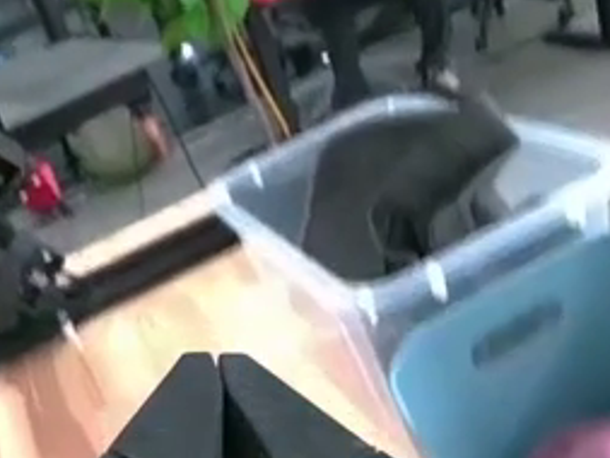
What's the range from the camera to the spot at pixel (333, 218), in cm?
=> 60.6 centimetres
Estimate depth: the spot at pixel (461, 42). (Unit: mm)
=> 3763 millimetres
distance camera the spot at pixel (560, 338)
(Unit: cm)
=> 46.3 centimetres
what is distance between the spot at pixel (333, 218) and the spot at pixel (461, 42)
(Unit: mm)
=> 3330 millimetres
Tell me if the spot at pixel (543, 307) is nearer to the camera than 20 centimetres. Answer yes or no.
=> No
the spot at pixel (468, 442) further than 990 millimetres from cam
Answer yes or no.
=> No
